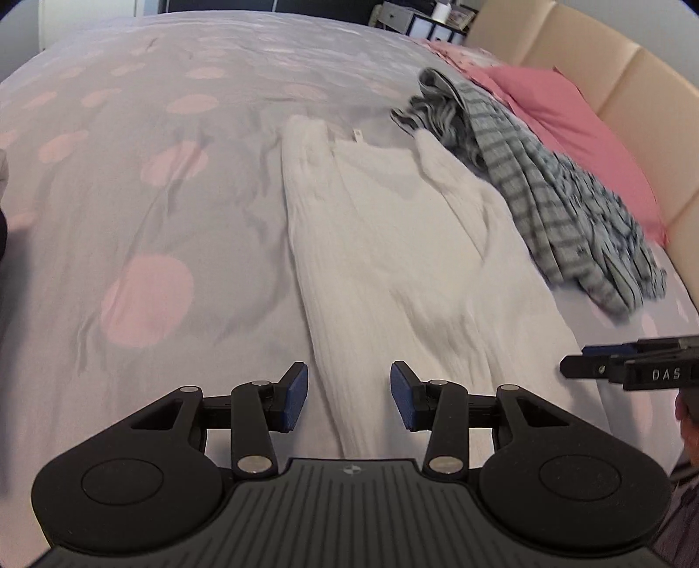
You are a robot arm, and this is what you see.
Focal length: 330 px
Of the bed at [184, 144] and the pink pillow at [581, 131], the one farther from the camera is the pink pillow.
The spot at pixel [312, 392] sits 19 cm from the camera.
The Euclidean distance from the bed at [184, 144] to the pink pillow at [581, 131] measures 94 cm.
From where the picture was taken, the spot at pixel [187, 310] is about 20 cm away.
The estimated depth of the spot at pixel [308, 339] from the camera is 21 cm.
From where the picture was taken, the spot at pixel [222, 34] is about 60 cm away.
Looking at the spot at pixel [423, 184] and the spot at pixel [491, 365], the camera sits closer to the spot at pixel [491, 365].
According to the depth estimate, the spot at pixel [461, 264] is 29 cm from the camera.
